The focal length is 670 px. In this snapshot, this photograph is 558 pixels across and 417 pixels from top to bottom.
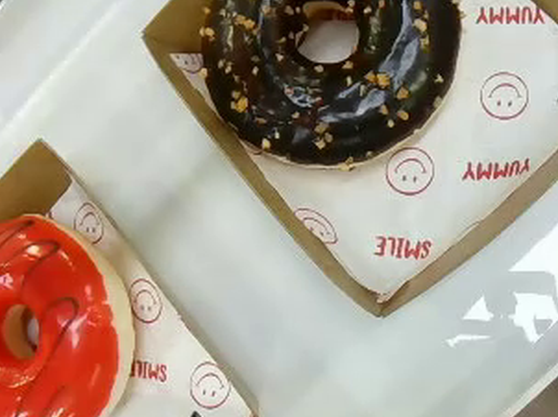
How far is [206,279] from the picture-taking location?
0.837ft

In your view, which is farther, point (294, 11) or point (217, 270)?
point (217, 270)

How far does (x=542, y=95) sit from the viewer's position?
0.730 ft

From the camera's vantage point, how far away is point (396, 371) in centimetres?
23.2

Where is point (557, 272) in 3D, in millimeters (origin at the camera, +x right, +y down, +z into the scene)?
(96, 23, 219)

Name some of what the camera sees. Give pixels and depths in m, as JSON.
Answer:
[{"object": "red-iced donut", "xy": [30, 327], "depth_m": 0.262}, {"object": "chocolate nut donut", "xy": [327, 39], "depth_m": 0.237}]

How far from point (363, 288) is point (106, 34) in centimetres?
15.6

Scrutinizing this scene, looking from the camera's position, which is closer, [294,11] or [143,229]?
[294,11]

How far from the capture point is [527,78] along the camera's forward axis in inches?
8.83

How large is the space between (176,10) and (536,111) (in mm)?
137

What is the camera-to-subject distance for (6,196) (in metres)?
0.269

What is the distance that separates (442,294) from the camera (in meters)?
0.229

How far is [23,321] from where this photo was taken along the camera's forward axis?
262mm

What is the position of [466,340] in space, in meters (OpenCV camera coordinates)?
(0.065, 0.047, 0.226)

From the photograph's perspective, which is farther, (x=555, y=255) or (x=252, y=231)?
(x=252, y=231)

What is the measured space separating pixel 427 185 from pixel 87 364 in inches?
5.62

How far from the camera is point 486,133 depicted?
227 millimetres

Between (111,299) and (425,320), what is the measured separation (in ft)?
0.381
